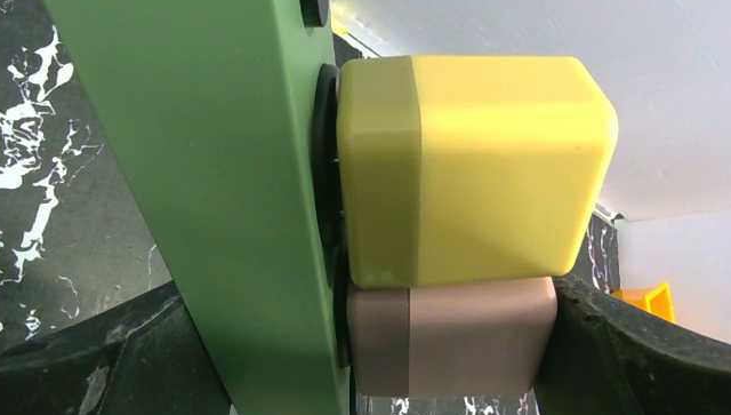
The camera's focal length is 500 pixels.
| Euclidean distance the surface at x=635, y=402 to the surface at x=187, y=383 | 0.082 m. |
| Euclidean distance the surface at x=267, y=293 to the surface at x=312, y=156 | 0.025 m. |
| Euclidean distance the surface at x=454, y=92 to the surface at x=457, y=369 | 0.060 m. |
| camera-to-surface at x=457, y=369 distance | 0.105 m. |
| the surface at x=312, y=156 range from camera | 0.079 m. |
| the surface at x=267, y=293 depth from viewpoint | 0.086 m. |
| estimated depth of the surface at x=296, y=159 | 0.071 m. |
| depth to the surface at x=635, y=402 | 0.075 m. |
